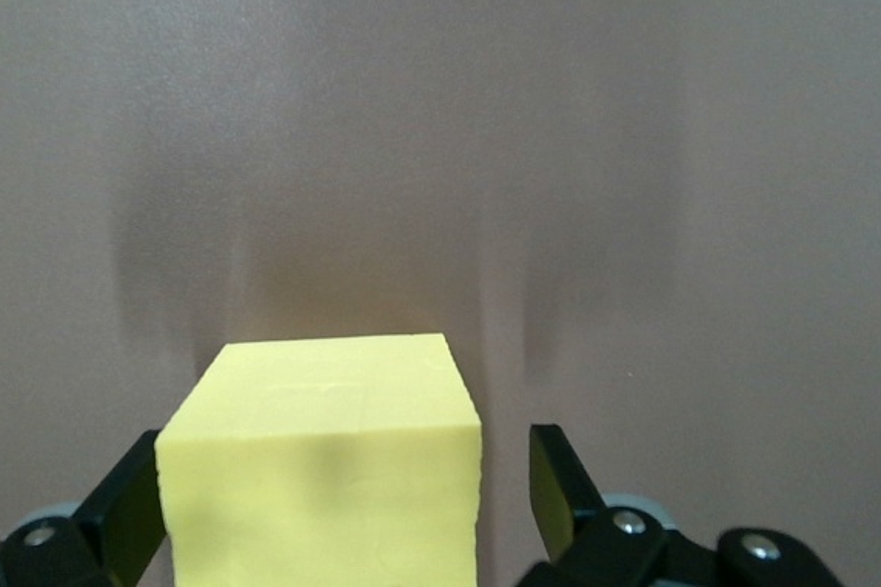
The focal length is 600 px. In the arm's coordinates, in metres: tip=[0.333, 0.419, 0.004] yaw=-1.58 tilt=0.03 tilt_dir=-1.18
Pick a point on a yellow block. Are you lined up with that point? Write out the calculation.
Yellow block: at (319, 459)
Where the gripper would land: (353, 436)
Error right in the image ~ -0.004 m
Error up in the image ~ 0.020 m (measured in the arm's xy plane; from this camera angle, the point appears below the landing spot)
Image right, in the arm's axes = (cos(yaw), sin(yaw)) = (cos(-1.58), sin(-1.58)) = (-0.009, -1.000)
Image up, in the arm's axes = (-sin(yaw), cos(yaw)) = (1.000, -0.009)
Move = error right * image right + error up * image up = -0.004 * (-0.009, -1.000) + 0.020 * (1.000, -0.009) = (0.020, 0.004) m
Goal = tip + move = (0.333, 0.419) + (0.020, 0.004) = (0.353, 0.423) m
Length of the move = sqrt(0.020**2 + 0.004**2) = 0.02040 m
Lined up (within 0.02 m)? 0.02040 >= 0.02, so no
